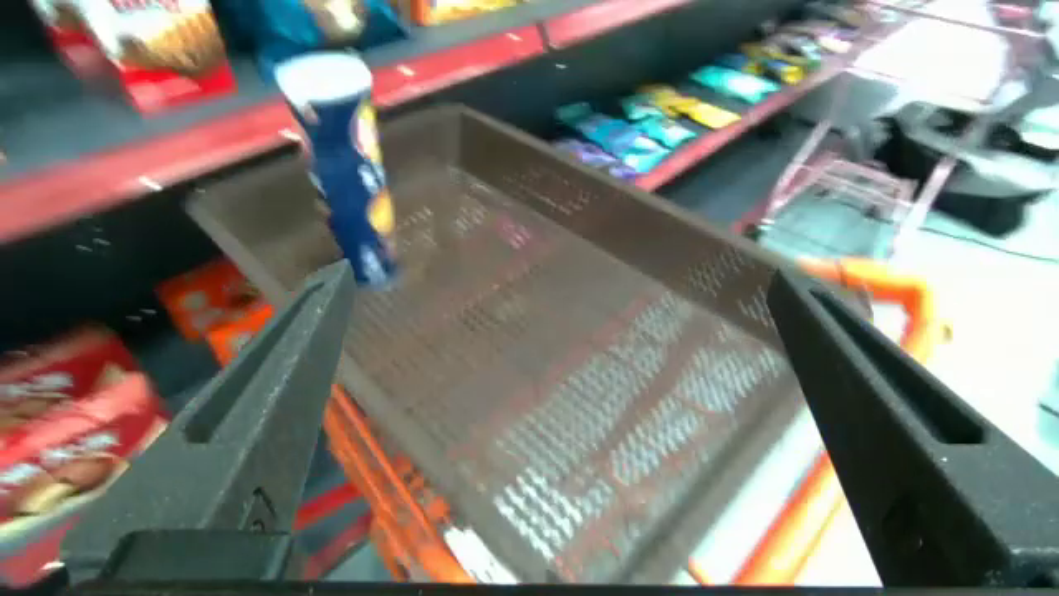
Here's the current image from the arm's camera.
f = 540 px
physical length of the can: 20.0 cm.
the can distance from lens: 40.8 cm.
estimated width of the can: 5.9 cm.
